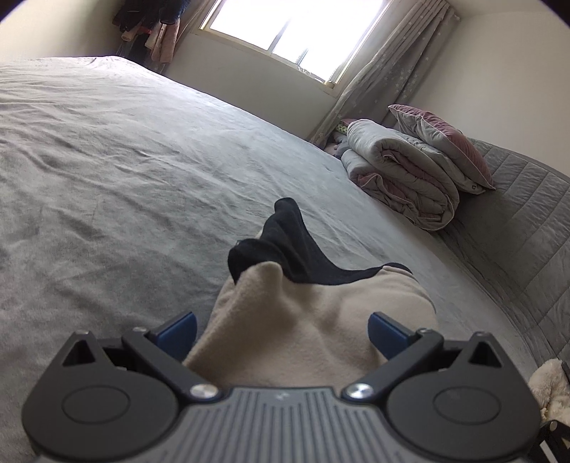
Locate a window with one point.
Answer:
(295,28)

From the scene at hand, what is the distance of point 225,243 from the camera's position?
23.8 centimetres

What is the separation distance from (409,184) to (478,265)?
1.430 feet

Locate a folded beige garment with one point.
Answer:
[314,321]

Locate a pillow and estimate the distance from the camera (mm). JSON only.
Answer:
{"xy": [442, 145], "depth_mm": 886}

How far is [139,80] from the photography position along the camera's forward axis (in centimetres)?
73.2

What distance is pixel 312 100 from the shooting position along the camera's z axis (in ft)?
7.047

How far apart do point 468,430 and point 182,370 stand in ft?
0.251

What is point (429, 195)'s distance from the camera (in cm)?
96.8

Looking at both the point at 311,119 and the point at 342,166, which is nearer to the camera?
the point at 342,166

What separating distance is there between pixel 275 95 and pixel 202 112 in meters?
1.714

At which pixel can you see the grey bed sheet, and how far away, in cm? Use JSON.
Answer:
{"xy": [107, 171], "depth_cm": 22.3}

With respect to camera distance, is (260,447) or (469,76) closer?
(260,447)

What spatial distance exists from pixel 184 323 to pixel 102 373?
0.057 m

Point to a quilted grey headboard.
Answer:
(527, 213)

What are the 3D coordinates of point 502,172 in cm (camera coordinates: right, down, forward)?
(108.0, -38.3, 91.8)

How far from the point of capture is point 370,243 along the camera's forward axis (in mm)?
465

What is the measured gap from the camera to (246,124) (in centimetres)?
85.5

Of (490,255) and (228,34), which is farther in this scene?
(228,34)

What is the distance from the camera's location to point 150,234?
0.628 ft

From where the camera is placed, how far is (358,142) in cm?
107.8

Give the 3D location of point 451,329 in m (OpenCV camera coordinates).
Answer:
(0.282, 0.130, 0.360)

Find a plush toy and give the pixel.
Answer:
(548, 385)
